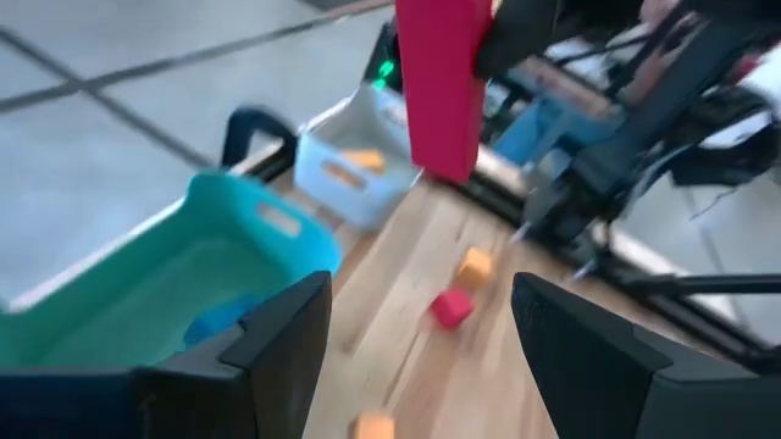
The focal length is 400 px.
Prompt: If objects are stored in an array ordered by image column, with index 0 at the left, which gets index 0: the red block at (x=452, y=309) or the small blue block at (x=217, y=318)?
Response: the small blue block

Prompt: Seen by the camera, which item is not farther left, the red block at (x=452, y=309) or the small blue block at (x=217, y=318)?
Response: the red block

